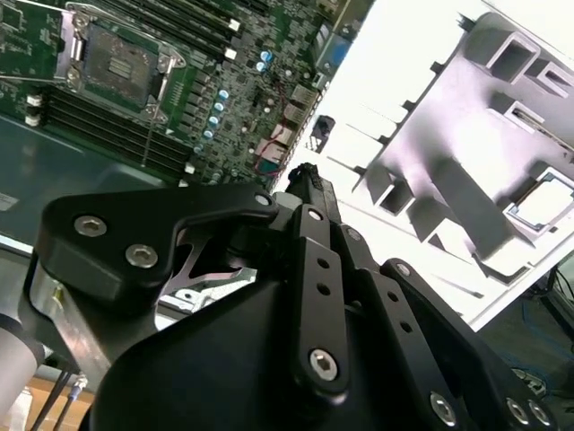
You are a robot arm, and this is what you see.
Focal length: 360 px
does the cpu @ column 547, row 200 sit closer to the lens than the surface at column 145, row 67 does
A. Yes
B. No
B
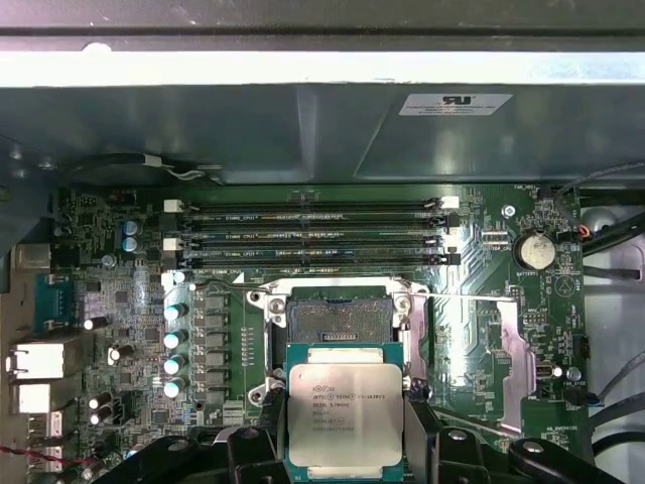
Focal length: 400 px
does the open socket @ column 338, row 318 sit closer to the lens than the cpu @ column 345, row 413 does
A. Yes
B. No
B
